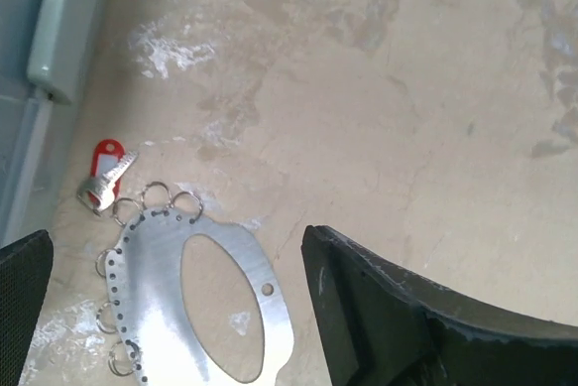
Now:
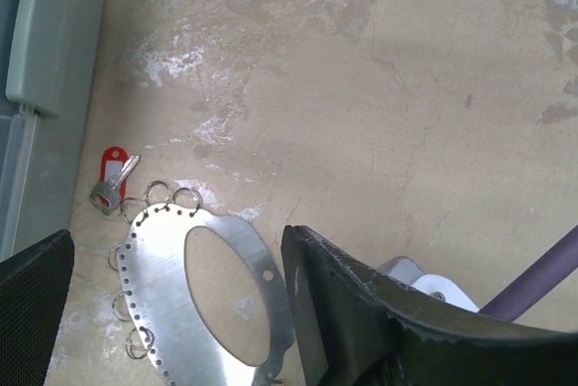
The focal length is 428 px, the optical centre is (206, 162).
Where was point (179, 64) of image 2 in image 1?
[189, 57]
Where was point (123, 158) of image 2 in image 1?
[119, 153]
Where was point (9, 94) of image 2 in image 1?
[31, 74]
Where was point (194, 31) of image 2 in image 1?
[208, 22]
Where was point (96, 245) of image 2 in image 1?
[81, 248]
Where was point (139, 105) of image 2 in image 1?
[141, 96]
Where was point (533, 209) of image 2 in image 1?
[517, 238]
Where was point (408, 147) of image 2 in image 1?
[413, 169]
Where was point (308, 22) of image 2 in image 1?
[327, 30]
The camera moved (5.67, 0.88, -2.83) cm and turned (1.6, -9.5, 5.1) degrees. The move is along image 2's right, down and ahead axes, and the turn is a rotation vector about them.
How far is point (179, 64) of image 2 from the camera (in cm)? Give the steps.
Same point in image 1: (189, 57)
Lens distortion: small
Without the rotation = (189, 57) rotated by (-1.6, 9.5, -5.1) degrees = (251, 68)
Disparity in x = 251 - 179 = 72 px
Pixels from centre = 251 - 206 = 45 px
Depth = (focal length * move right - pixels from centre * move ahead) / disparity = (428 * 5.67 - 45 * (-2.83)) / 72 = (2426.76 - (-127.35)) / 72 = 2554.11 / 72 = 35.5 cm
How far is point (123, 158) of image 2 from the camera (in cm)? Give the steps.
Same point in image 1: (119, 153)
Lens distortion: small
Without the rotation = (119, 153) rotated by (-1.6, 9.5, -5.1) degrees = (191, 170)
Disparity in x = 191 - 123 = 68 px
Pixels from centre = 191 - 206 = -15 px
Depth = (focal length * move right - pixels from centre * move ahead) / disparity = (428 * 5.67 - (-15) * (-2.83)) / 68 = (2426.76 - 42.45) / 68 = 2384.31 / 68 = 35.1 cm
